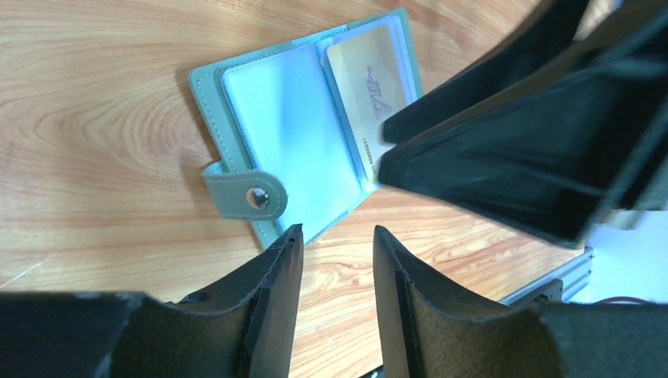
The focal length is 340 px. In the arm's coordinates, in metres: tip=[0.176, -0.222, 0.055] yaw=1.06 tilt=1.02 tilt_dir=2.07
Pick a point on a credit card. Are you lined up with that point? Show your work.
Credit card: pixel (362, 57)
Spot straight below the gripper: (291, 221)
Offset right in the picture ≈ 0.048 m
Offset up in the picture ≈ 0.093 m
Picture right, in the arm's axes = (cos(yaw), sin(yaw)) = (cos(1.06), sin(1.06)) = (0.489, 0.872)
Picture up, in the arm's axes = (-sin(yaw), cos(yaw)) = (-0.872, 0.489)
Move = offset right × picture right + offset up × picture up = 0.048 × (0.489, 0.872) + 0.093 × (-0.872, 0.489) = (-0.058, 0.087) m
Goal = tip + move = (0.176, -0.222) + (-0.058, 0.087) = (0.118, -0.135) m
Distance to move = √((-0.058)² + 0.087²) = 0.105 m
Lined up (within 0.02 m)? 0.105 ≥ 0.02, so no
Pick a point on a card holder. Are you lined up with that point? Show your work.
Card holder: pixel (268, 94)
Spot straight below the gripper: (291, 221)
Offset right in the picture ≈ -0.014 m
Offset up in the picture ≈ 0.063 m
Picture right, in the arm's axes = (cos(yaw), sin(yaw)) = (cos(1.06), sin(1.06)) = (0.489, 0.872)
Picture up, in the arm's axes = (-sin(yaw), cos(yaw)) = (-0.872, 0.489)
Move = offset right × picture right + offset up × picture up = -0.014 × (0.489, 0.872) + 0.063 × (-0.872, 0.489) = (-0.062, 0.019) m
Goal = tip + move = (0.176, -0.222) + (-0.062, 0.019) = (0.114, -0.203) m
Distance to move = √((-0.062)² + 0.019²) = 0.065 m
Lined up (within 0.02 m)? 0.065 ≥ 0.02, so no
